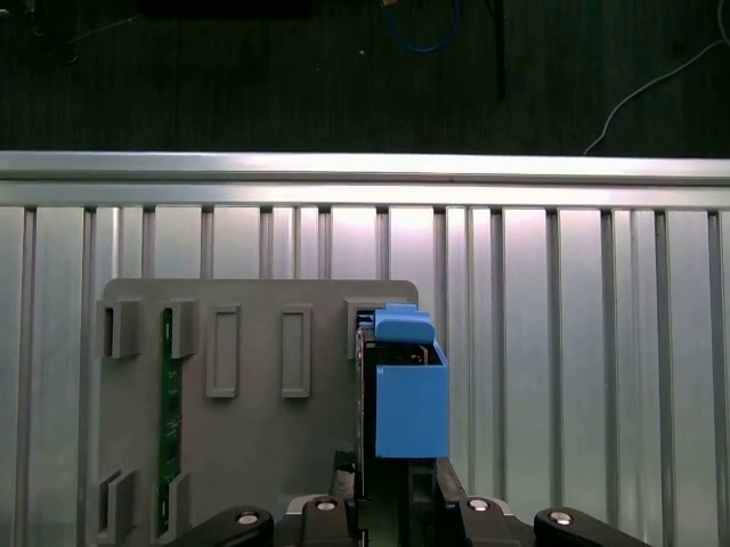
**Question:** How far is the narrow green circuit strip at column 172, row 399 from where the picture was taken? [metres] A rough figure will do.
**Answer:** 0.28 metres.

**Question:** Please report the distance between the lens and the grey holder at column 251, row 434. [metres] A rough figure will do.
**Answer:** 0.29 metres.

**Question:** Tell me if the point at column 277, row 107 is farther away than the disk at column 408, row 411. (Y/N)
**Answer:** Y.

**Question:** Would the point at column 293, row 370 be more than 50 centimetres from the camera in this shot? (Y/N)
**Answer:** N.

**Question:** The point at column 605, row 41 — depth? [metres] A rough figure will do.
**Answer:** 1.19 metres.

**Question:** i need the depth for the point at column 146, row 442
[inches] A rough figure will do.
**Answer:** 11 inches.

